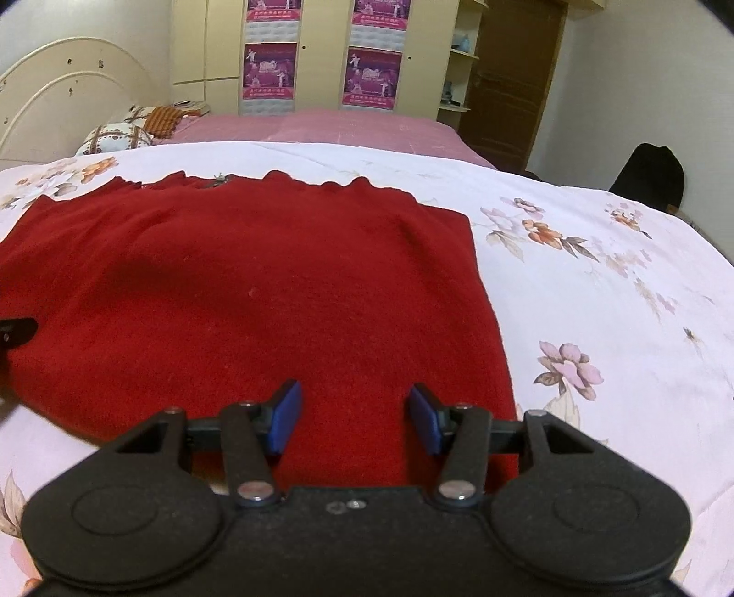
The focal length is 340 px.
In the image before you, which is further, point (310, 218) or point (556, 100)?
point (556, 100)

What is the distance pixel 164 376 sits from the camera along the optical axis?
0.143 metres

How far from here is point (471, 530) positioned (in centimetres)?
4.5

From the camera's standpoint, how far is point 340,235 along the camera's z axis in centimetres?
22.7

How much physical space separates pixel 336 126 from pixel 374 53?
1.118 metres

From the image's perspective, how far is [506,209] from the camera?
0.366 meters

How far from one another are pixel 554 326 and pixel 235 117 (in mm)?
2127

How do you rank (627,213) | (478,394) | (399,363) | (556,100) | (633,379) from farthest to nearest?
(556,100) > (627,213) > (633,379) > (399,363) > (478,394)

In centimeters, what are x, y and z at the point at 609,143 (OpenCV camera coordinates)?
(194.5, -129.9, 186.5)

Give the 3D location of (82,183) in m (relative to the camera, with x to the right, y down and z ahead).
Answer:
(-0.378, -0.175, 0.327)

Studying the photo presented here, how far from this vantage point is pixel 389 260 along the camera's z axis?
0.210 m

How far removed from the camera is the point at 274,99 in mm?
2126

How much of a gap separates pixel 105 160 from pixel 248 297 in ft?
1.501

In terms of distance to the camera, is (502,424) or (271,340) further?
(271,340)

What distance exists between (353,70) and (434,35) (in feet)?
2.190

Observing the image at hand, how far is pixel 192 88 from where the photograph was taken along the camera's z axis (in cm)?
195.5

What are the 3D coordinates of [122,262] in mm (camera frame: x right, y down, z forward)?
(-149, -31, 177)

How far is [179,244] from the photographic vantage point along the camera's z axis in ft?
0.628

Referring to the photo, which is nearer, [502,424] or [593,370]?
[502,424]

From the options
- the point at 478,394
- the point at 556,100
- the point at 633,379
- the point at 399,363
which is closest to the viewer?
the point at 478,394

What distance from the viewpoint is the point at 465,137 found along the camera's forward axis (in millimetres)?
2777

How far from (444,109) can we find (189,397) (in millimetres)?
2949

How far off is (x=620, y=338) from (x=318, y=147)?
0.429m
